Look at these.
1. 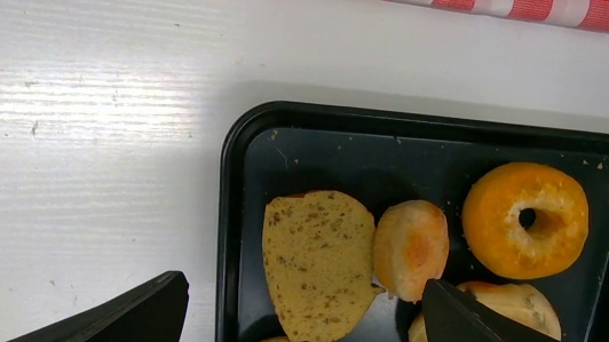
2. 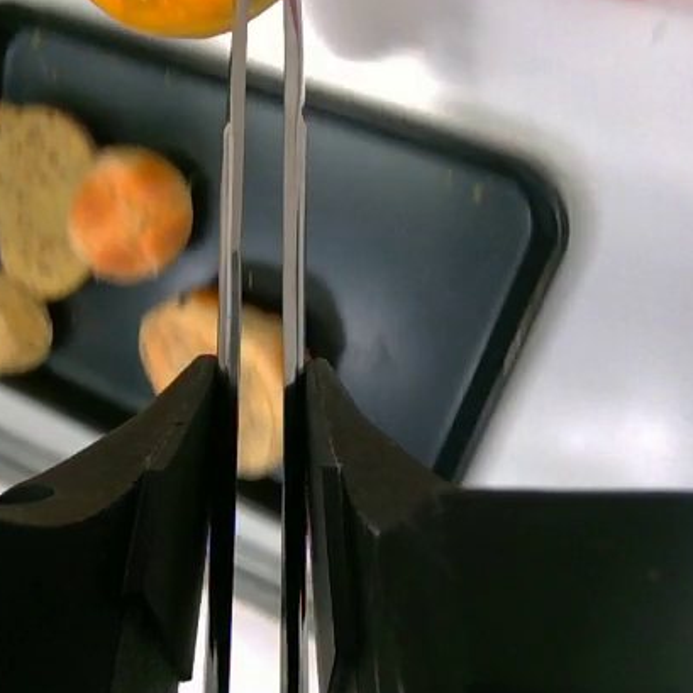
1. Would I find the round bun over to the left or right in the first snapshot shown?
Right
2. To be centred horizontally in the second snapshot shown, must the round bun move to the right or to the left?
Right
